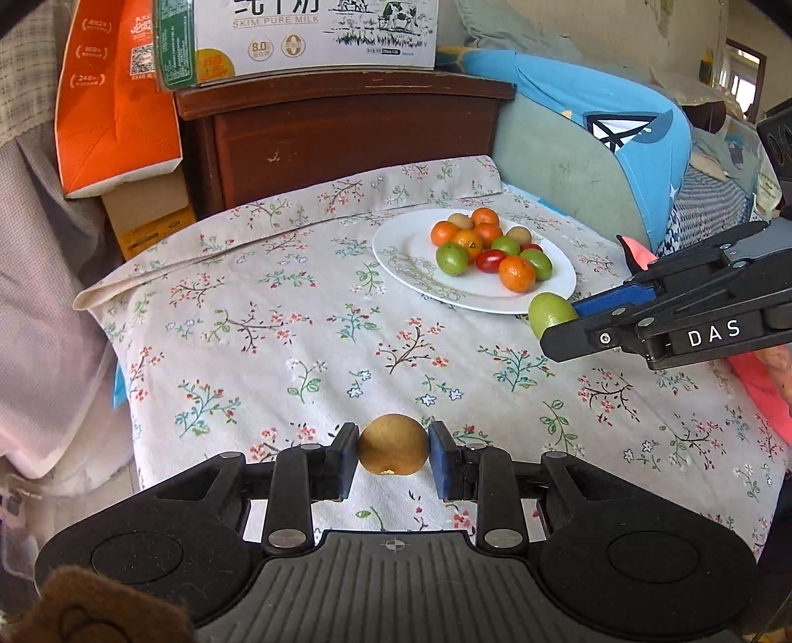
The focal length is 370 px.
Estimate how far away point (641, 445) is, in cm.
21.0
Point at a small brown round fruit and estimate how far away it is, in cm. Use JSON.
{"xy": [393, 443], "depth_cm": 14.5}
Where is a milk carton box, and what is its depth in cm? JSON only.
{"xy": [307, 35], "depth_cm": 32.5}
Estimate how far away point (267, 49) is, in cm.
31.1
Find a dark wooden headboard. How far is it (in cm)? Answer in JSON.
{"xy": [346, 133], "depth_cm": 40.4}
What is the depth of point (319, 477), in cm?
11.1
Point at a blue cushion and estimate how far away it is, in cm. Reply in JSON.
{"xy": [594, 114], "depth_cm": 39.6}
